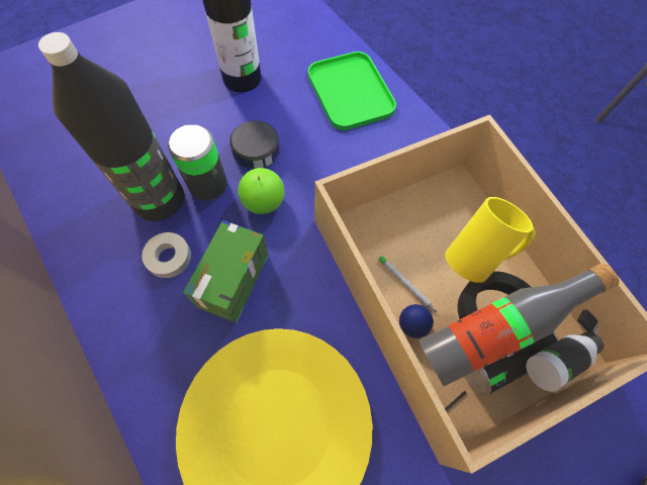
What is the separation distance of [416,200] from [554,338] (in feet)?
0.974

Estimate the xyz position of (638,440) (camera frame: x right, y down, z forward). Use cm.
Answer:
(43.4, 27.2, 56.6)

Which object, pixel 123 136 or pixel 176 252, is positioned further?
pixel 176 252

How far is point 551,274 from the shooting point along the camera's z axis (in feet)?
2.098

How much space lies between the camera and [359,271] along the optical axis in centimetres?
54.5

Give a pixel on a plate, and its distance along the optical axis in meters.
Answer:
[275,415], 0.562 meters

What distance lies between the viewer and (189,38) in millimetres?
856

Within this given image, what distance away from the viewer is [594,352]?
516mm

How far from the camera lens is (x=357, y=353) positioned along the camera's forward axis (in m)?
0.604

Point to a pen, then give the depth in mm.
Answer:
[406,283], 637 mm

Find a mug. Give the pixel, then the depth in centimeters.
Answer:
(489, 239), 50.5 centimeters

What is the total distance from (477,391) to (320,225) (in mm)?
335

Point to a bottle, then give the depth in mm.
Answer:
[111, 129], 484 mm

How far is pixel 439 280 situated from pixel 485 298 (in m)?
0.075

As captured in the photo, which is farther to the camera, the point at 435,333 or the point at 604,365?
the point at 604,365

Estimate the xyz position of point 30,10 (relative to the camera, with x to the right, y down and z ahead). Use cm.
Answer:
(-146.1, -115.8, 205.1)

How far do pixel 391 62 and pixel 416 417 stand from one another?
1805 mm

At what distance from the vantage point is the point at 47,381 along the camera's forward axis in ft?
1.493

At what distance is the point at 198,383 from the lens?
1.837ft

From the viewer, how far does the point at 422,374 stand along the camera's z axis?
1.569 ft
